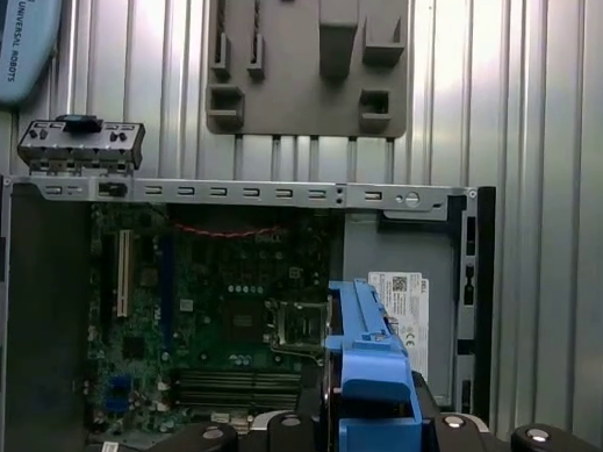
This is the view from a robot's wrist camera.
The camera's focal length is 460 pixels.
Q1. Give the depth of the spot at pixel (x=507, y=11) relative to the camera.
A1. Around 0.469 m.

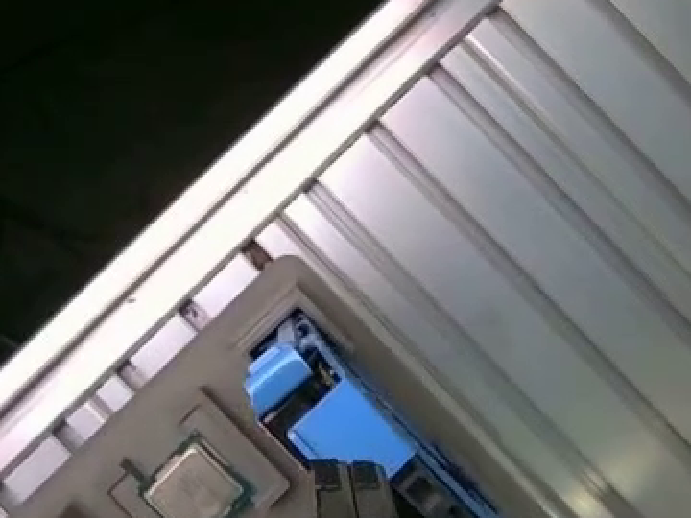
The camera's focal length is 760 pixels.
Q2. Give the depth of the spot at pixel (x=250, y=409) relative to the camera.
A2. Around 0.340 m.

